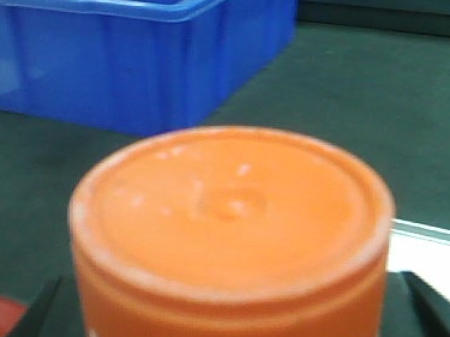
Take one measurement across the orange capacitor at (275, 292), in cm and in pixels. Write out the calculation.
Physical size ≈ 4.0 cm
Edges: (81, 292), (383, 292)
Apparent size = 383 - 81 = 302 px
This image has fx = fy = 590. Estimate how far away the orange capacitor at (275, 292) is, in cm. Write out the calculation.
Distance = focal length · physical size / apparent size = 590 · 4.0 / 302 = 7.8 cm
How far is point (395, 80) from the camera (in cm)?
90.4
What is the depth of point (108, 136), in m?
0.744
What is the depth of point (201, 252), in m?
0.076
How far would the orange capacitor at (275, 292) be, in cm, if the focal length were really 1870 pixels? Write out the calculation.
Distance = focal length · physical size / apparent size = 1870 · 4.0 / 302 = 24.8 cm
